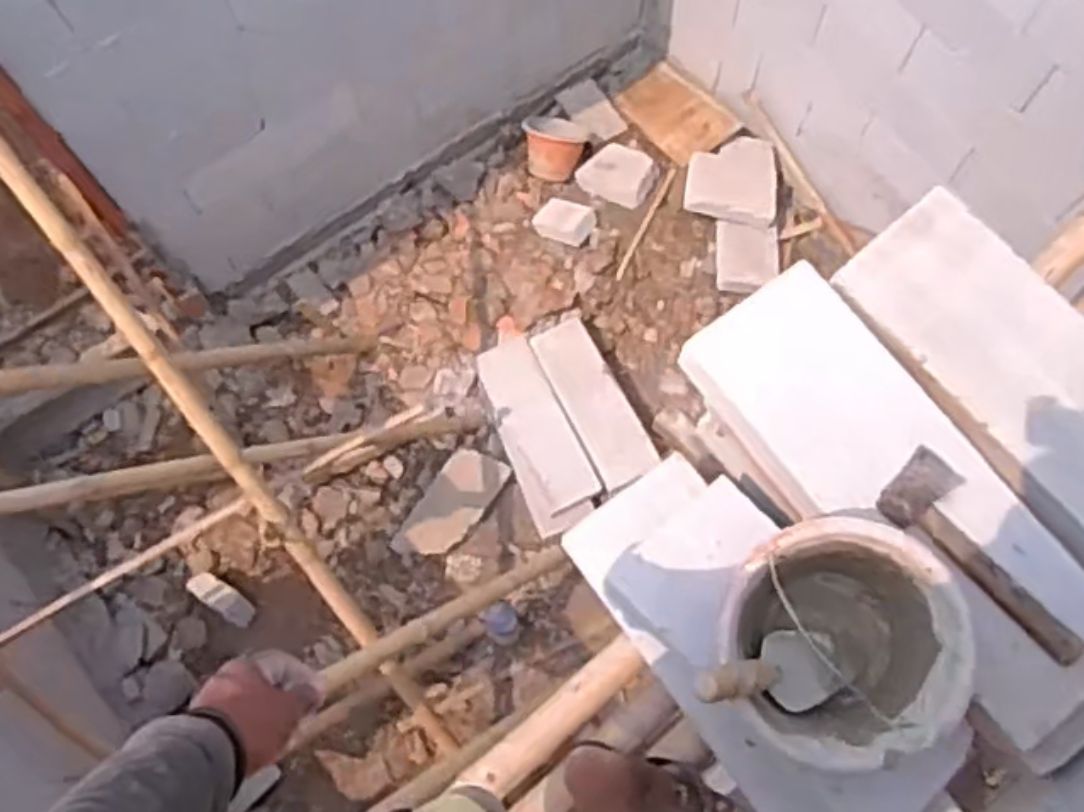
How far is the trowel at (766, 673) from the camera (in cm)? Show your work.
Endpoints: (701, 676), (843, 689)
True size ≈ 15.2 cm
Apparent size = √((843 − 701)² + (689 − 676)²) = 143 px
Focal length ≈ 980 px
Depth = focal length × true size / apparent size = 980 × 15.2 / 143 = 104.2 cm
